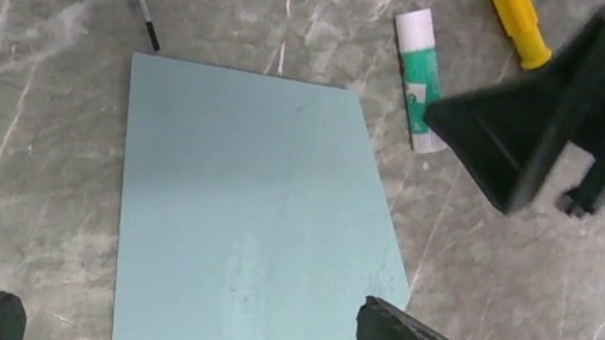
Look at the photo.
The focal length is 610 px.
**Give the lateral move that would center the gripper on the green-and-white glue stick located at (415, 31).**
Right by 119 mm

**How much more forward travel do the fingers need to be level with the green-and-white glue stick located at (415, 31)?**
Approximately 228 mm

